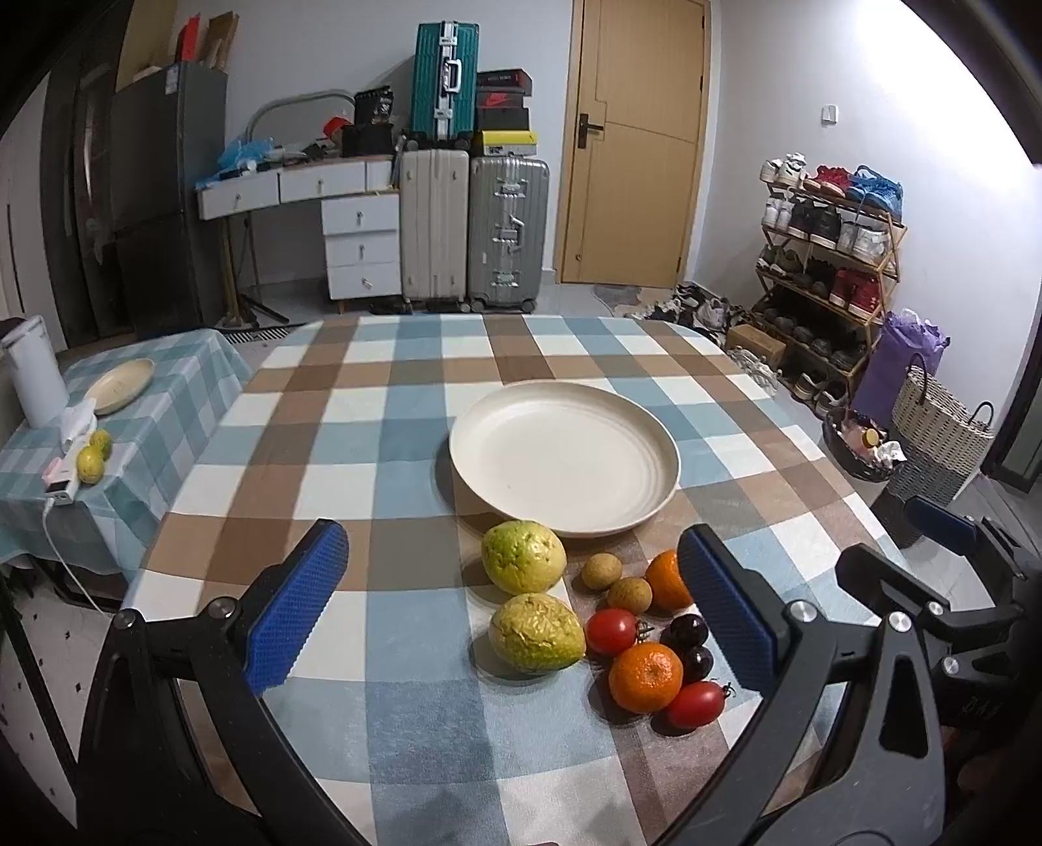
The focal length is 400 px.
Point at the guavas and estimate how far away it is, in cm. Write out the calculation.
Location: (522, 555)
Edge pixels: (482, 562), (565, 551)
Span in the image = sqrt((565 - 482)^2 + (562 - 551)^2) = 84 px
Physical span ≈ 4.9 cm
Distance = focal length * physical span / span in the image = 400 * 4.9 / 84 = 23.3 cm
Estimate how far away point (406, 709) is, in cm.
16.4
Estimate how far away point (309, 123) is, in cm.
145.5
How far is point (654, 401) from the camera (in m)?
0.442
